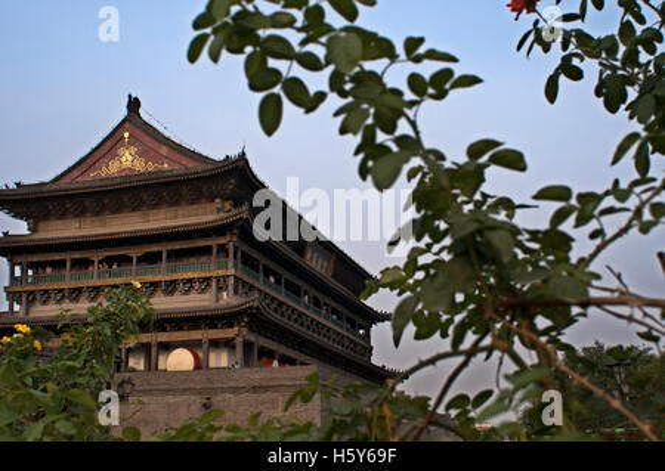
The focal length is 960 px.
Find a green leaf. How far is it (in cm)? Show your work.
Pixel: (402, 316)
Opposite edges: (395, 346), (411, 296)
Span in the image = √((411 - 395)² + (346 - 296)²) = 52 px
Real span ≈ 4.6 cm
Depth = focal length · real span / span in the image = 960 · 4.6 / 52 = 84.9 cm
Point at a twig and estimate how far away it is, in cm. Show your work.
Pixel: (581, 378)
Opposite edges: (488, 310), (658, 440)
Span in the image = √((658 - 488)² + (440 - 310)²) = 214 px
Real span ≈ 18.5 cm
Depth = focal length · real span / span in the image = 960 · 18.5 / 214 = 83.0 cm
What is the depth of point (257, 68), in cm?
84.3
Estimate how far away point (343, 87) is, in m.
0.844
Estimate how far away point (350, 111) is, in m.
0.839
